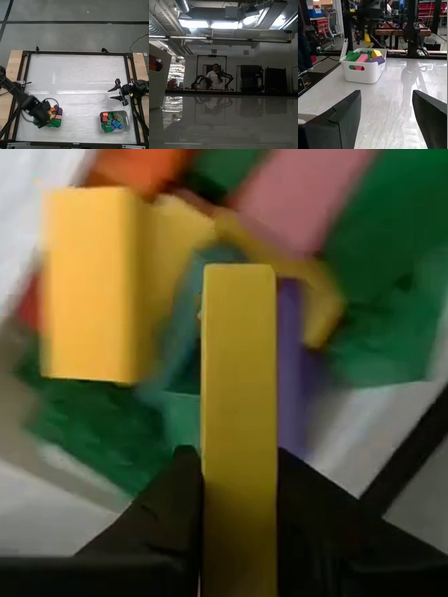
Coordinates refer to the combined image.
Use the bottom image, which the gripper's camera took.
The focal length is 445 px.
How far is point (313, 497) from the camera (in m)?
0.076
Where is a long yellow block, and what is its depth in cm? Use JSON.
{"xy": [240, 415], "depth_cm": 8.4}
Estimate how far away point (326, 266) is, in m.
0.149
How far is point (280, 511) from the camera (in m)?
0.078
